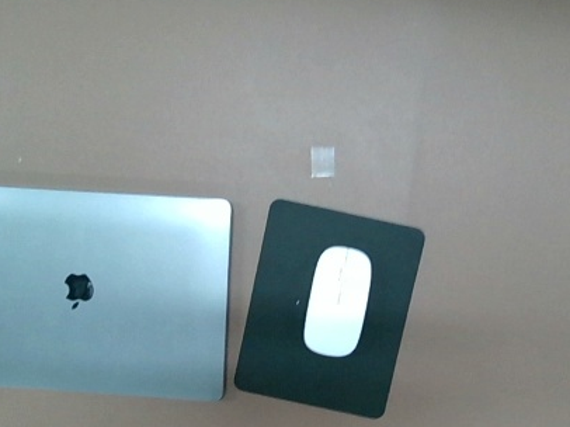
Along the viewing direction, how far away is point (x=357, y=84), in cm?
Maybe 55.7 centimeters.
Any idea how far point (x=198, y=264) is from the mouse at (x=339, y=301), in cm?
Roughly 14.9 centimeters in a straight line.
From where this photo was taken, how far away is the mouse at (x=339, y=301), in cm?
I'd estimate 55.9 centimeters.
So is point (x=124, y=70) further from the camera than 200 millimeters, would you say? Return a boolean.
true
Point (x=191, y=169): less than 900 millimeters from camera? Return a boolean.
true
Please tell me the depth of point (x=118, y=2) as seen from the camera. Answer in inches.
Looks like 22.4 inches.
